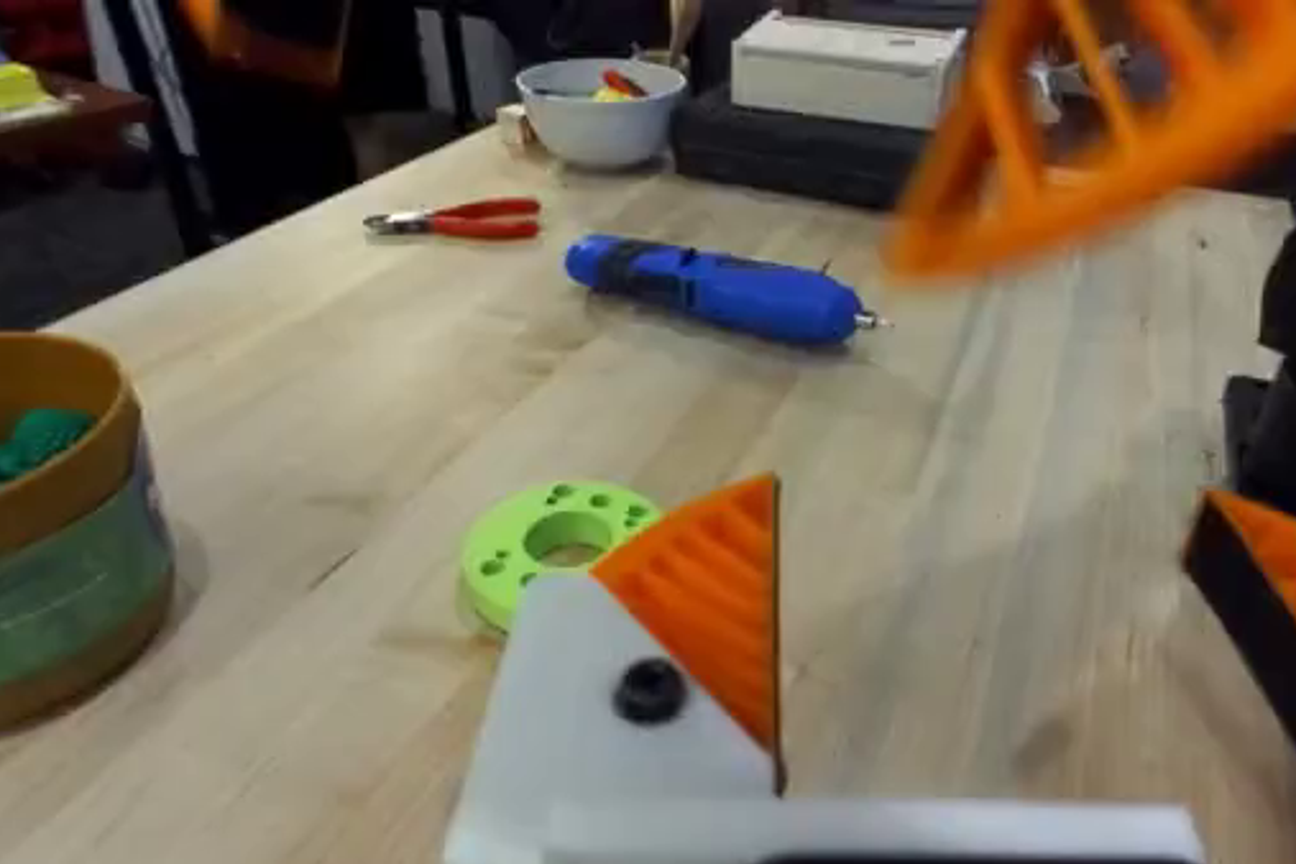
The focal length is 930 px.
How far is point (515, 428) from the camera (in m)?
0.506
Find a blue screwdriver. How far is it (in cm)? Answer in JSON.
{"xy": [724, 287], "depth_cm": 58.2}
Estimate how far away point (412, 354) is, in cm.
56.8
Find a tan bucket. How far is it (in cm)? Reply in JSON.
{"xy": [44, 522], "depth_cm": 30.4}
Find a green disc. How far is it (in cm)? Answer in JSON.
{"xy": [555, 548], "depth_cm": 41.9}
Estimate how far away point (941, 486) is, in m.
0.477
